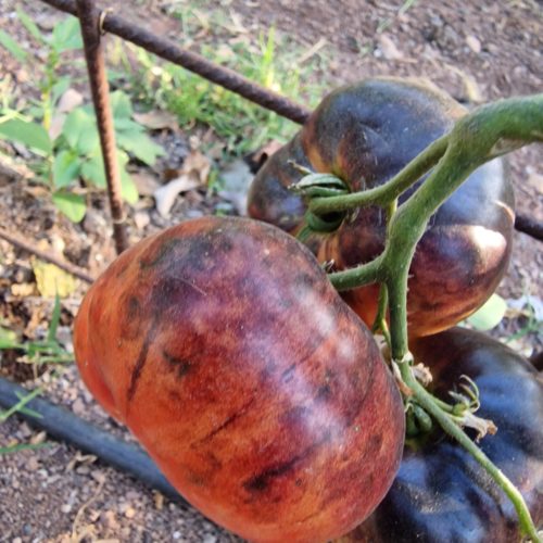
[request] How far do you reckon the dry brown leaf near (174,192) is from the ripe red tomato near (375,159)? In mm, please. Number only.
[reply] 304
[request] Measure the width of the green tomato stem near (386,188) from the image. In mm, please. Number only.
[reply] 6
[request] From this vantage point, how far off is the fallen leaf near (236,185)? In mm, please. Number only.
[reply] 785
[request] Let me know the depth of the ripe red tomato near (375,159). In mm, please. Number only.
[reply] 472
